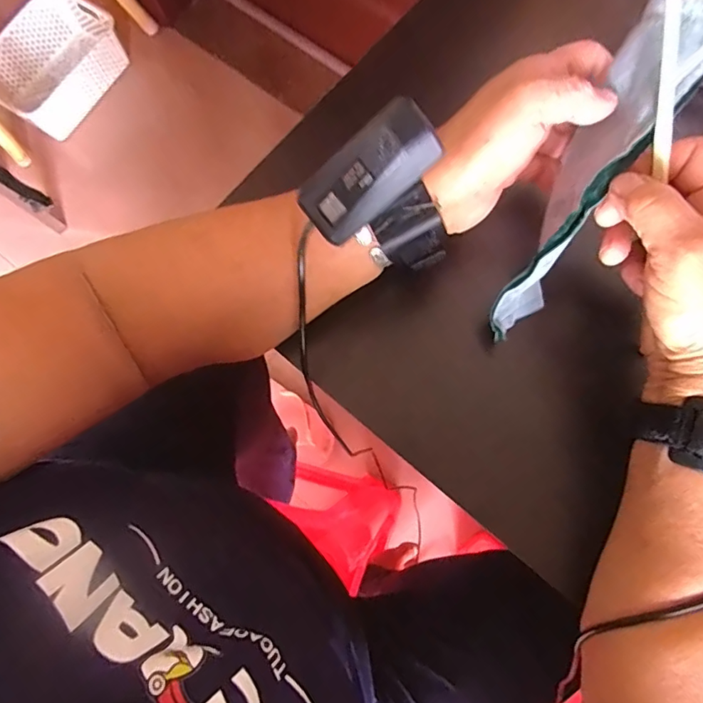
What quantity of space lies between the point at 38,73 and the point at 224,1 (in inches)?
19.76

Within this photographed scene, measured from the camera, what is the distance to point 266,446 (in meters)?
0.707

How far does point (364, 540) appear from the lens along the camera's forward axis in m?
0.695

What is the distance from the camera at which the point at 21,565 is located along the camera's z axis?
188mm

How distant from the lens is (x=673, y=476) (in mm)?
235

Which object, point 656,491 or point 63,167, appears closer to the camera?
point 656,491

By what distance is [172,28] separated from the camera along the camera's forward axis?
4.389 feet

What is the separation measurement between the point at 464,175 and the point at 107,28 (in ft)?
4.596

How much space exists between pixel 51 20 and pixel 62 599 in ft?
5.022

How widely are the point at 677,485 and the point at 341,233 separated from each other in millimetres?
206

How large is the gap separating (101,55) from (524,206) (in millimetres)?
1381

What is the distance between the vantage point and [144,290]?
283 millimetres

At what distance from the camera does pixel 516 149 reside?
248mm

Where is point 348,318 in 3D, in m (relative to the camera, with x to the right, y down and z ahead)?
(-0.001, -0.026, 0.380)

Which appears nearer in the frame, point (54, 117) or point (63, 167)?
point (54, 117)

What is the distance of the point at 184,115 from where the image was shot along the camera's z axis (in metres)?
1.444

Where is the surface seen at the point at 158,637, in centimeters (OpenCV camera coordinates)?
(-7.9, 11.8, 20.7)

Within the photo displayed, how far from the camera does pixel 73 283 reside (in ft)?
0.916

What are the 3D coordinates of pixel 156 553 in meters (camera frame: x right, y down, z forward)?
(-0.091, 0.095, 0.236)

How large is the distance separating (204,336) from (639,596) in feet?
0.886

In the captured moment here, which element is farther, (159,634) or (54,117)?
(54,117)

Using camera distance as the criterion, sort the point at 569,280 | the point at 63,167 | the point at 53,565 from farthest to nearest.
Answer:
1. the point at 63,167
2. the point at 569,280
3. the point at 53,565

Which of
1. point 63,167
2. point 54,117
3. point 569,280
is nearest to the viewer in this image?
point 569,280
